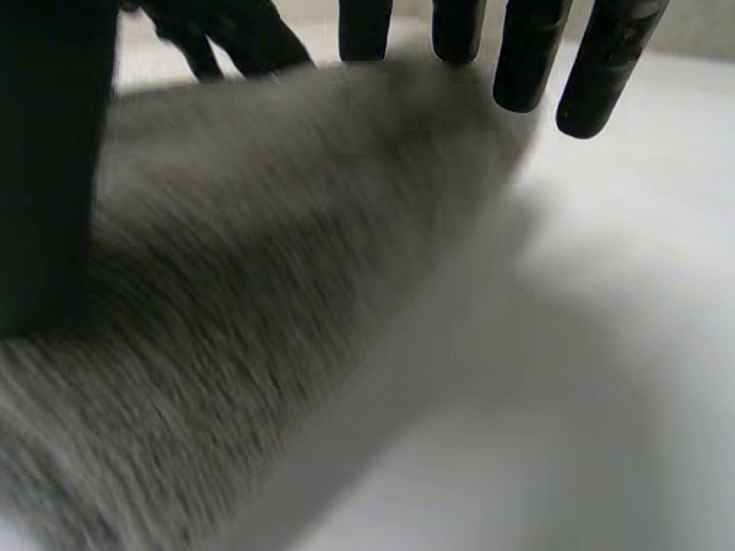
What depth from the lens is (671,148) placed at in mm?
345

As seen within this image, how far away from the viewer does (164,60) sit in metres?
0.567

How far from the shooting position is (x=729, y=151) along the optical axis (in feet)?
1.119

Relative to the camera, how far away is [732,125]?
38.7cm

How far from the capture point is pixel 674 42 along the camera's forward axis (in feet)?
2.017

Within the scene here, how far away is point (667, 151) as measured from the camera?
340mm

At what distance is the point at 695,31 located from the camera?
1.963 feet

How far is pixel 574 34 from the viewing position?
686 millimetres

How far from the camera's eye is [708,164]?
32.3 cm
